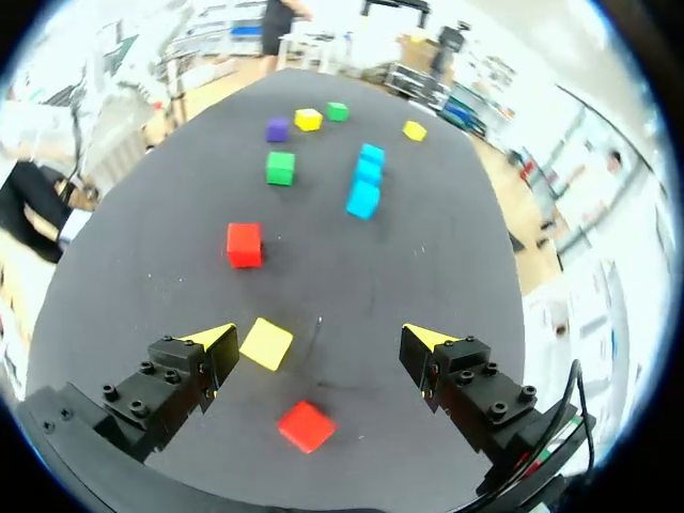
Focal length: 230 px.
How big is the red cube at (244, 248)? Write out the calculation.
Actual size ≈ 3.9 cm
Edge pixels: (244, 223), (244, 266)
Size in pixels = 266 − 223 = 43 px
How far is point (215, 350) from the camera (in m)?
0.077
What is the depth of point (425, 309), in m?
0.229
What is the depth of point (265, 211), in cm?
24.8
